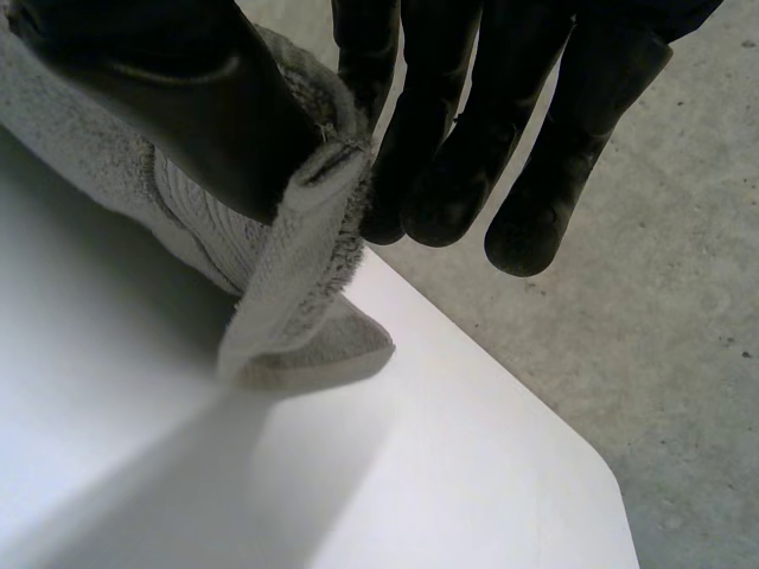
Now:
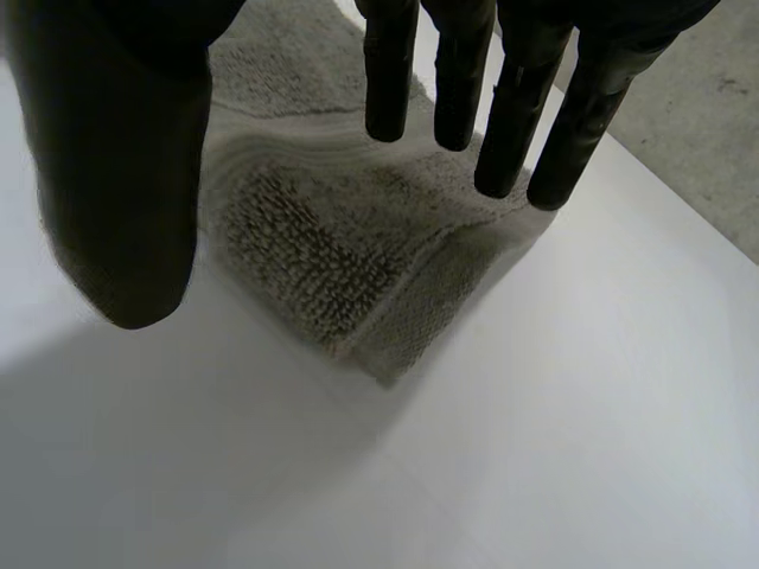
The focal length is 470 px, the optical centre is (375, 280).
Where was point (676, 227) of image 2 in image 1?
[505, 405]
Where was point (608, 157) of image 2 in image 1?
[447, 343]
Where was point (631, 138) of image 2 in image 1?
[466, 322]
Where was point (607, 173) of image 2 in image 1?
[444, 361]
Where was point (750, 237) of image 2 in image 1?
[567, 407]
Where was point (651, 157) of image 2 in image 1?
[484, 339]
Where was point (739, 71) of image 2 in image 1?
[536, 277]
